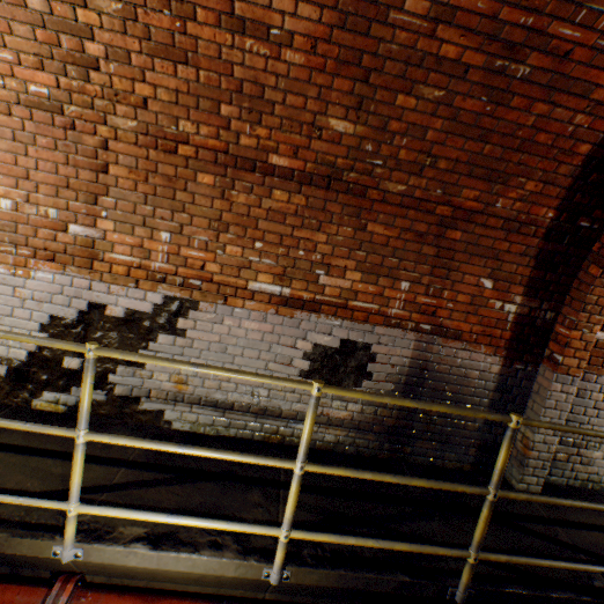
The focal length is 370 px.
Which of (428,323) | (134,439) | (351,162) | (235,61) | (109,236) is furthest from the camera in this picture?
(428,323)

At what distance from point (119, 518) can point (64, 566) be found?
41cm

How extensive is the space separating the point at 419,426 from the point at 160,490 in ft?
8.00

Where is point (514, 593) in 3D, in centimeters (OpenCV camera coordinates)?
(146, 199, 247)

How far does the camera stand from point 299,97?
270cm

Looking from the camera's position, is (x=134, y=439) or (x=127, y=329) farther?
(x=127, y=329)

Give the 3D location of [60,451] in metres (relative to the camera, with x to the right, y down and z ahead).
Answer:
(-1.90, 1.19, 3.07)

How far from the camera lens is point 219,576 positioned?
7.93 feet

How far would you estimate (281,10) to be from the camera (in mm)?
2300

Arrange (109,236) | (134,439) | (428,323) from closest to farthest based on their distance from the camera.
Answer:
(134,439)
(109,236)
(428,323)

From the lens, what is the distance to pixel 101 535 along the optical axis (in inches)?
94.0

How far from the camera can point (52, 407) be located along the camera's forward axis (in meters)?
3.60

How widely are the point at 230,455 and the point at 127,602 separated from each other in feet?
4.19

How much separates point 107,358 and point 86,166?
5.50 ft

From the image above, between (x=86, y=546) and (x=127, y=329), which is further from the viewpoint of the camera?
(x=127, y=329)

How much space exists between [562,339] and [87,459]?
4285 mm

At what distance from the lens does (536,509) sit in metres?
3.40

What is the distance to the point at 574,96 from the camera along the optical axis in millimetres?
2428

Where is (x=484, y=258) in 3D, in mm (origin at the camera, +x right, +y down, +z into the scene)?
(1699, -405, 3337)

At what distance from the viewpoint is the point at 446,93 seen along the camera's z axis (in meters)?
2.54

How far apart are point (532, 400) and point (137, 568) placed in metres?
3.67

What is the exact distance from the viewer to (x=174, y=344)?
3.50 meters

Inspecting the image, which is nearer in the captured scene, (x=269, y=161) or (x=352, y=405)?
(x=269, y=161)
